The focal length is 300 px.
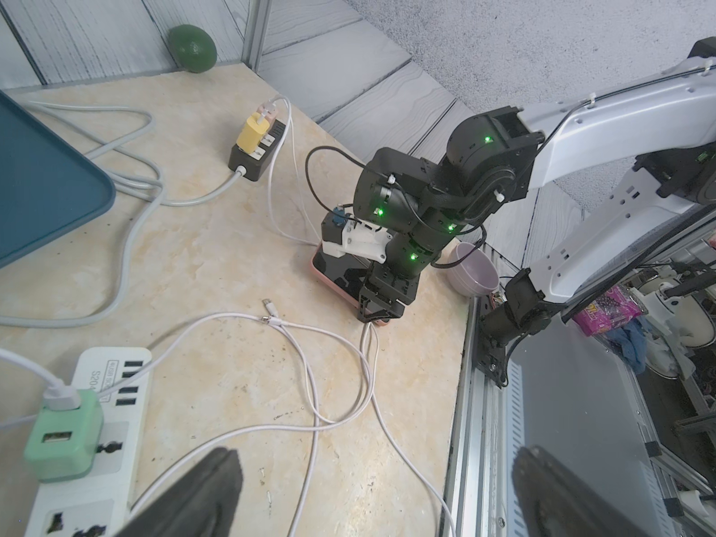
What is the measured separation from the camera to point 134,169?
1.308 ft

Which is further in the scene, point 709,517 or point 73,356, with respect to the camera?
point 709,517

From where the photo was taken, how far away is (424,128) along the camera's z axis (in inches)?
28.50

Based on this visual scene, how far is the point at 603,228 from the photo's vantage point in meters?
0.39

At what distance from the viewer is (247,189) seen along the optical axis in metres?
0.48

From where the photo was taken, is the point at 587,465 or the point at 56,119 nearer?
the point at 56,119

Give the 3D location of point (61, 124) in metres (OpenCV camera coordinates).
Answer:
(-0.359, -0.162, 0.385)

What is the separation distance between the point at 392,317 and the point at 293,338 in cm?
13.5

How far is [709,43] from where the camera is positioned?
0.26 meters

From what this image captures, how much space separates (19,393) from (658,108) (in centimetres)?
56.8

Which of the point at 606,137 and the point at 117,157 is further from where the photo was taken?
the point at 117,157

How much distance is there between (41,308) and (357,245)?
0.30 meters

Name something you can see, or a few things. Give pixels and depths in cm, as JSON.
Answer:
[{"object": "white power strip", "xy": [134, 427], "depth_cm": 23.2}]

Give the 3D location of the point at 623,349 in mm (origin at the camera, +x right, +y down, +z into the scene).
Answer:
(744, 213, 807)

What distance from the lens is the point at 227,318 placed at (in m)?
0.35

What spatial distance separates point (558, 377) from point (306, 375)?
0.55 metres

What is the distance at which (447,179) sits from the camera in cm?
29.2

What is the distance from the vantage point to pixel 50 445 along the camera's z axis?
174mm
